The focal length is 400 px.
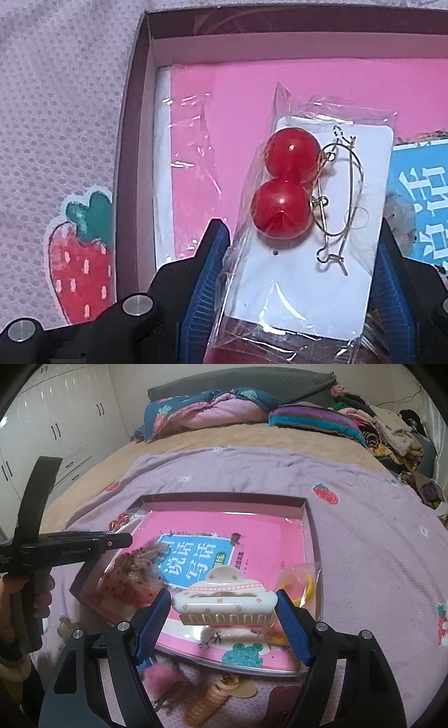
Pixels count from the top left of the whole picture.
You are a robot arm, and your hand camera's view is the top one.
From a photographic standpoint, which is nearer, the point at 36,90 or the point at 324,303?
the point at 324,303

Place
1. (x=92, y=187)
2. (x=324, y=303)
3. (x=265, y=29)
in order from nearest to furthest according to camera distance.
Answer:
(x=324, y=303) → (x=92, y=187) → (x=265, y=29)

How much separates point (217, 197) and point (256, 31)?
3.51 inches

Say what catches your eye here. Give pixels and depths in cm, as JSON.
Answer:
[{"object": "shallow box", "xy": [133, 137], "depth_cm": 16.4}]

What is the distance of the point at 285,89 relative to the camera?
8.00 inches

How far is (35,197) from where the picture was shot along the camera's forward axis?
0.170 metres

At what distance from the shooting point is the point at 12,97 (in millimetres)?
189

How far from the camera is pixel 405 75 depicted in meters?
0.211

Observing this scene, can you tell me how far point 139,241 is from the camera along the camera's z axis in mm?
152

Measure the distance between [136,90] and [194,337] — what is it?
0.119m

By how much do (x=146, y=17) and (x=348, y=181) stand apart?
0.431 ft

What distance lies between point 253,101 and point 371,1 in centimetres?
11.8

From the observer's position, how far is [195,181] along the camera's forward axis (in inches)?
7.19

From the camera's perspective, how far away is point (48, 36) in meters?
0.205

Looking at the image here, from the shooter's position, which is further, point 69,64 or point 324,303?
point 69,64

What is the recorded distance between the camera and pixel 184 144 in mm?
191

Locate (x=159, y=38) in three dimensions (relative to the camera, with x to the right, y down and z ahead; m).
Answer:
(-0.035, -0.072, 0.195)

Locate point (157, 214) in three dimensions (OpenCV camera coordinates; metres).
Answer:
(-0.030, 0.015, 0.175)
